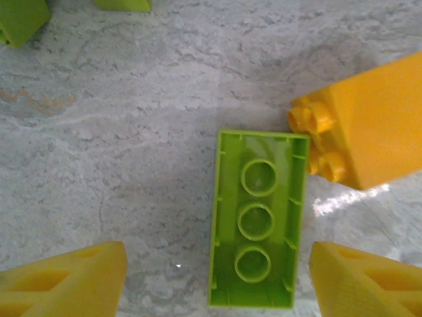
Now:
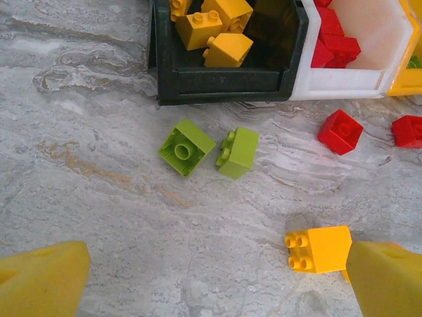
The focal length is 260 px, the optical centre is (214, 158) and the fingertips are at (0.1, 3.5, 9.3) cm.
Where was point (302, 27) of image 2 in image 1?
out of view
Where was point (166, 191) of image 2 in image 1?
[6, 90]
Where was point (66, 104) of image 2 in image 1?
out of view
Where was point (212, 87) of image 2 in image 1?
out of view
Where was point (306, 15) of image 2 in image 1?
out of view
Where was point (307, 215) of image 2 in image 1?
[341, 46]
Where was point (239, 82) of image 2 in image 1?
out of view
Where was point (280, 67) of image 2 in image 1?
out of view
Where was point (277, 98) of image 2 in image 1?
out of view
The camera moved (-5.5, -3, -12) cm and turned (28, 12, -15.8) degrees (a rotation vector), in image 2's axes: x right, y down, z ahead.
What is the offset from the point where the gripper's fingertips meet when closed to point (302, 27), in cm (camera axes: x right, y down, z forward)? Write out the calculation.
Same point in image 1: out of view, so can't triangulate
Estimated depth ~ 20.4 cm
Right of the camera ~ 7.0 cm
Down from the camera ~ -10.4 cm
From the fingertips = (right, down, depth) - fingertips = (7.0, -10.4, 20.4) - (0.1, 3.5, 9.3) = (6.9, -13.9, 11.1) cm
Would closing now pinch that exact spot? no
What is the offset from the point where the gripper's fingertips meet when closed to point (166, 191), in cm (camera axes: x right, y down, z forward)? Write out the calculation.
Same point in image 1: (6, 90)
Lens distortion: small
Corrected for the turn = (6, 90) rotated by (-28, -12, 15.8) degrees = (-68, 147)
Shift in x = -68 - 166 = -234 px
Pixels from centre = -68 - 214 = -282 px
Depth = (focal length * move right - pixels from centre * move ahead) / shift = (260 * (-5.5) - (-282) * (-12)) / (-234) = (-1430 - 3384) / (-234) = -4814 / (-234) = 20.6 cm
Right of the camera = (x - centre x) * depth / focal length = (166 - 214) * 20.6 / 260 = -3.8 cm
Down from the camera = (y - centre y) * depth / focal length = (191 - 158) * 20.6 / 260 = 2.6 cm
From the fingertips = (right, down, depth) - fingertips = (-3.8, 2.6, 20.6) - (0.1, 3.5, 9.3) = (-3.9, -0.9, 11.3) cm
Would closing now pinch that exact spot? no
